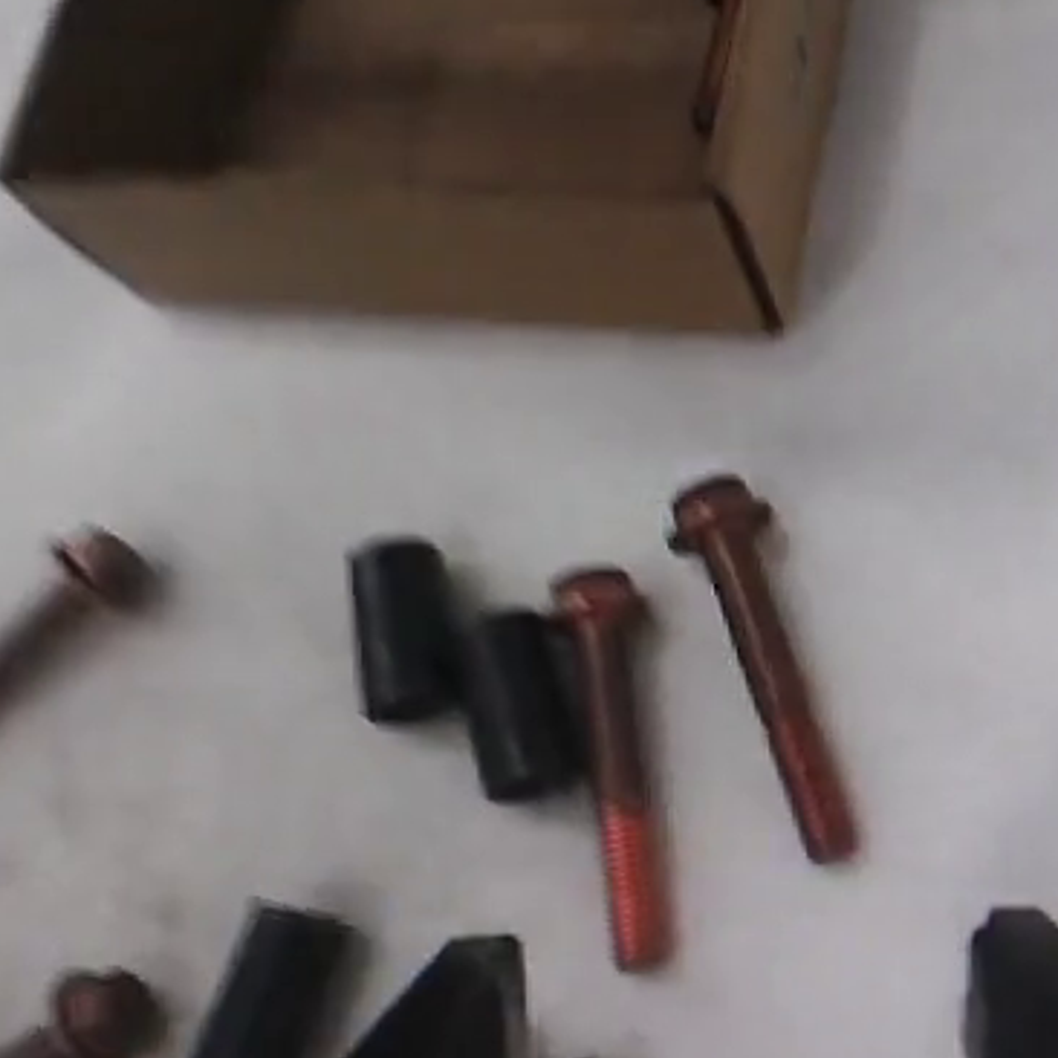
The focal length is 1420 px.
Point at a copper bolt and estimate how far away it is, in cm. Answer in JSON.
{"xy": [102, 1013], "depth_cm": 26.3}
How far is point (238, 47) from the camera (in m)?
0.335
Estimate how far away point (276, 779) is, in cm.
28.5
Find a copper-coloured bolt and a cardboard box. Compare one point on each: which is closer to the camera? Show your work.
Copper-coloured bolt: pixel (718, 515), depth ≈ 26.0 cm
Cardboard box: pixel (469, 154), depth ≈ 32.2 cm
Comparison: 26.0 < 32.2
Closer to the camera: copper-coloured bolt
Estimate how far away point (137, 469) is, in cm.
32.1
